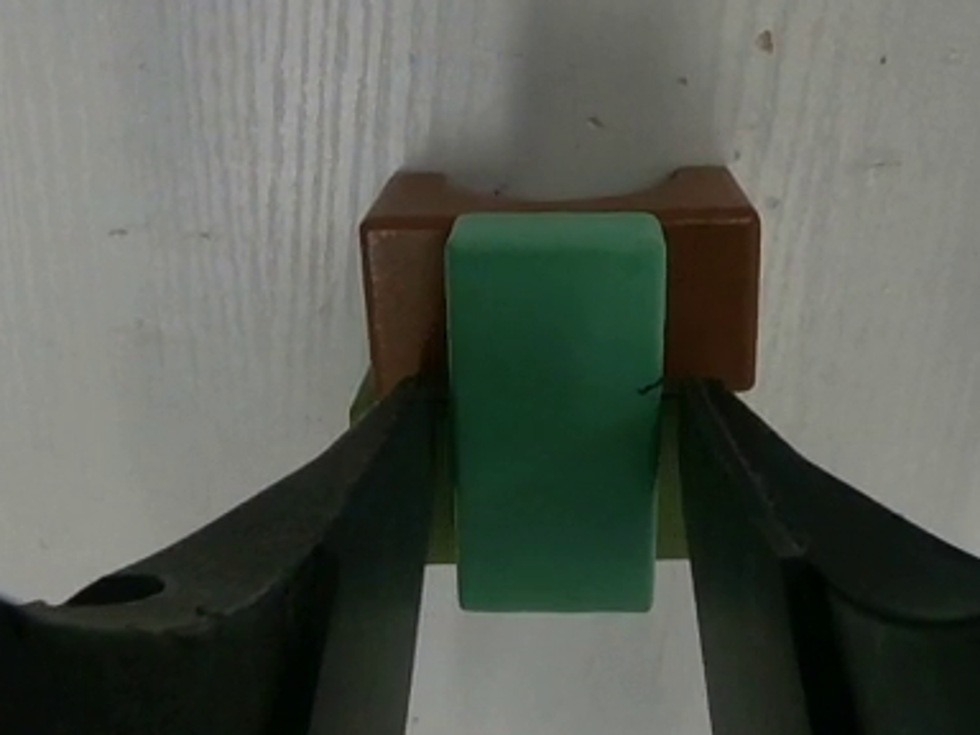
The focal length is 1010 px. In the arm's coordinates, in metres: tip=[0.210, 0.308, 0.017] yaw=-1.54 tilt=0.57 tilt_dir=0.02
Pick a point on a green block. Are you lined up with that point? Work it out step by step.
Green block: at (557, 299)
Where the gripper would land: (564, 374)
Gap right in the image ≈ -0.001 m
Gap up in the image ≈ 0.016 m
Image right, in the arm's axes = (cos(yaw), sin(yaw)) = (cos(-1.54), sin(-1.54)) = (0.031, -1.000)
Image up, in the arm's axes = (-sin(yaw), cos(yaw)) = (1.000, 0.031)
Move = gap right × image right + gap up × image up = -0.001 × (0.031, -1.000) + 0.016 × (1.000, 0.031) = (0.016, 0.001) m
New position = tip + move = (0.210, 0.308) + (0.016, 0.001) = (0.226, 0.309) m
Length of the move = √(0.016² + 0.001²) = 0.016 m
Lined up (within 0.02 m)? 0.016 < 0.02, so yes
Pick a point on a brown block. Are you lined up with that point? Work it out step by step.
Brown block: at (710, 223)
Where the gripper would land: (564, 374)
Gap right in the image ≈ 0.022 m
Gap up in the image ≈ 0.021 m
Image right, in the arm's axes = (cos(yaw), sin(yaw)) = (cos(-1.54), sin(-1.54)) = (0.031, -1.000)
Image up, in the arm's axes = (-sin(yaw), cos(yaw)) = (1.000, 0.031)
Move = gap right × image right + gap up × image up = 0.022 × (0.031, -1.000) + 0.021 × (1.000, 0.031) = (0.022, -0.021) m
New position = tip + move = (0.210, 0.308) + (0.022, -0.021) = (0.232, 0.287) m
Length of the move = √(0.022² + (-0.021)²) = 0.030 m
Lined up (within 0.02 m)? 0.030 ≥ 0.02, so no
